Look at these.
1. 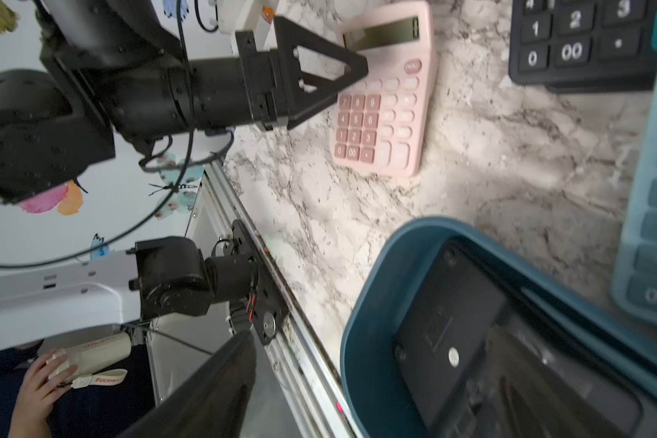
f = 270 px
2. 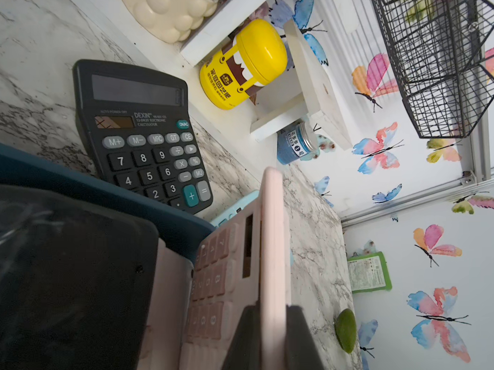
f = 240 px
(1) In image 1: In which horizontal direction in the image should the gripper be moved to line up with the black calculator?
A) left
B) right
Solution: B
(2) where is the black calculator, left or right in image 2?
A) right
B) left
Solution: B
